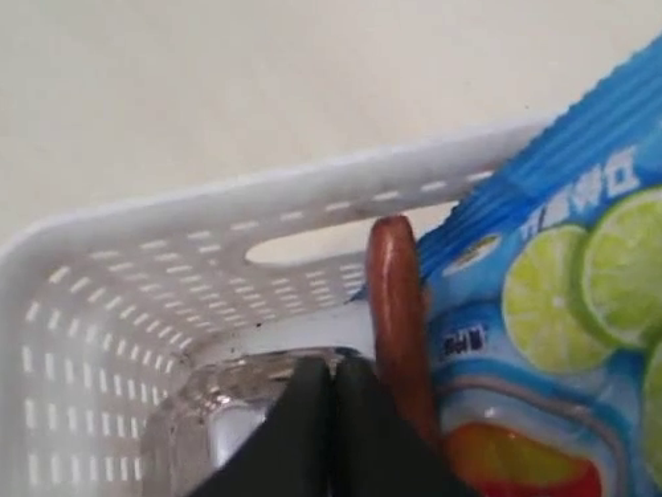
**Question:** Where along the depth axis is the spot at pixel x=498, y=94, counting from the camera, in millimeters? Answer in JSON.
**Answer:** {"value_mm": 210}

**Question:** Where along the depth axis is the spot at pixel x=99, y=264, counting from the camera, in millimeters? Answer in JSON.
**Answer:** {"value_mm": 126}

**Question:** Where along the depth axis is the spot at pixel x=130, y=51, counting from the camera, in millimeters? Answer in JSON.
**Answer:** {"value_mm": 224}

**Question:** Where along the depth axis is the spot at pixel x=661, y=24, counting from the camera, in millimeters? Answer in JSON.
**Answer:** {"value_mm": 213}

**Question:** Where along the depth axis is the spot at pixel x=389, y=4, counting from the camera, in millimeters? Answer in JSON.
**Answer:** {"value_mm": 221}

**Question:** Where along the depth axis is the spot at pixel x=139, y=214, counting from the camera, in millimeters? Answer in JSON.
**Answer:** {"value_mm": 114}

